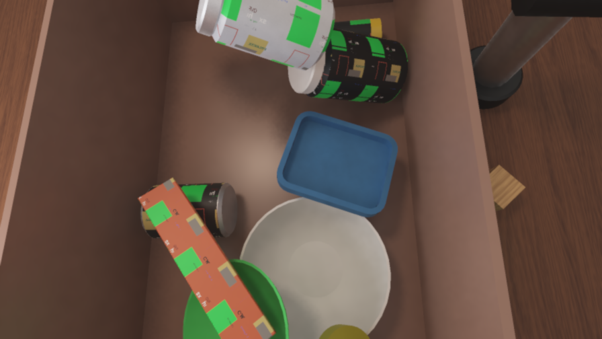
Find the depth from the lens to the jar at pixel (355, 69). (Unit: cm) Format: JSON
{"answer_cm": 38.8}
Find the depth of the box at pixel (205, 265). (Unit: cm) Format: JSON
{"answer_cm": 32.9}
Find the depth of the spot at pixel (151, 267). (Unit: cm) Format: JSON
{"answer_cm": 46.9}
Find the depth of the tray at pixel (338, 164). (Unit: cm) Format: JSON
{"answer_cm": 41.0}
